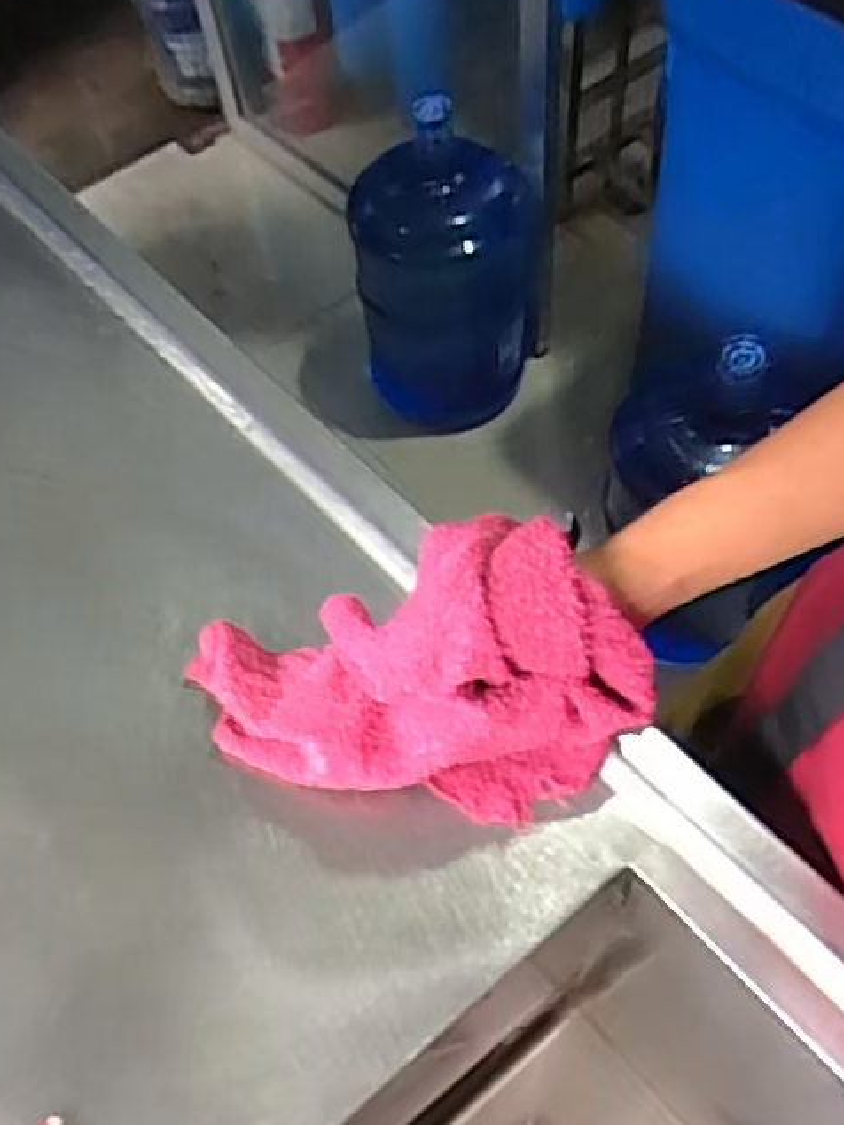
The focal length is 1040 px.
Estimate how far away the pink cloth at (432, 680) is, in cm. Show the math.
Endpoints: (184, 671), (654, 671)
Real span ≈ 21.6 cm
Apparent span = 654 - 184 = 470 px
Distance = focal length * real span / apparent span = 1040 * 21.6 / 470 = 47.8 cm
